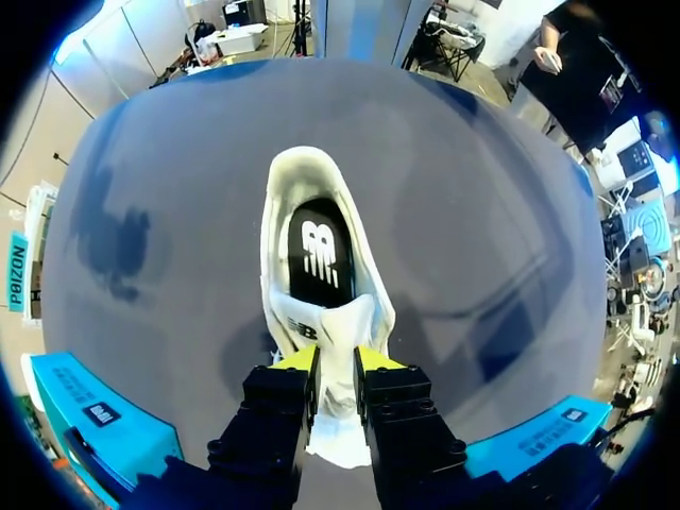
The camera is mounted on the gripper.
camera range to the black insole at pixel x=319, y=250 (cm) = 19.0
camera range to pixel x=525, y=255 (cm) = 25.5
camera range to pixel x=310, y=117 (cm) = 26.7
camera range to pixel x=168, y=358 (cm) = 20.3
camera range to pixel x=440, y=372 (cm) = 22.1
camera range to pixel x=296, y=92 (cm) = 27.6
